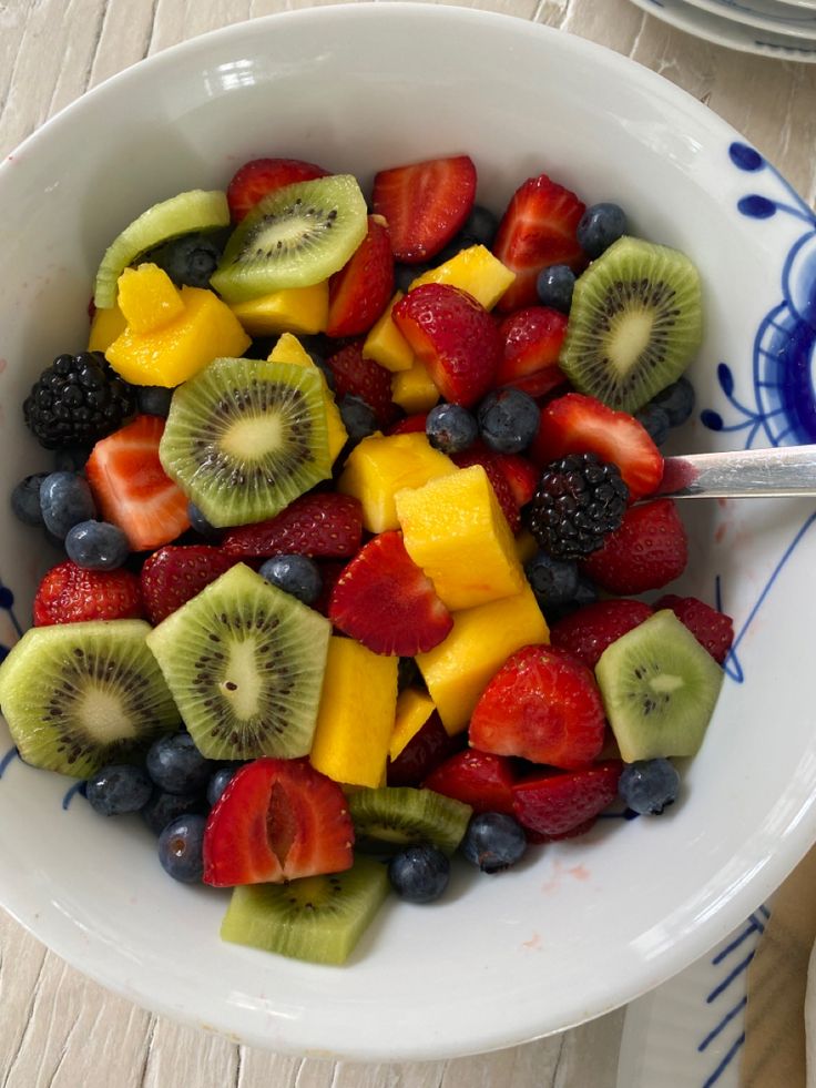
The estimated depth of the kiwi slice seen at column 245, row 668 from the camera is 0.374 metres.
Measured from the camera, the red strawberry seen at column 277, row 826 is 0.370 metres away.
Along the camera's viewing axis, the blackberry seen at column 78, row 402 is 0.380 metres out.
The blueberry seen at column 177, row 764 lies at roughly 0.374 metres from the camera.
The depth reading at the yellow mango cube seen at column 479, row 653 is 0.376 metres.
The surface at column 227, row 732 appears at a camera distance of 0.374 metres.
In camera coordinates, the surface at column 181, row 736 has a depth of 0.379 metres.
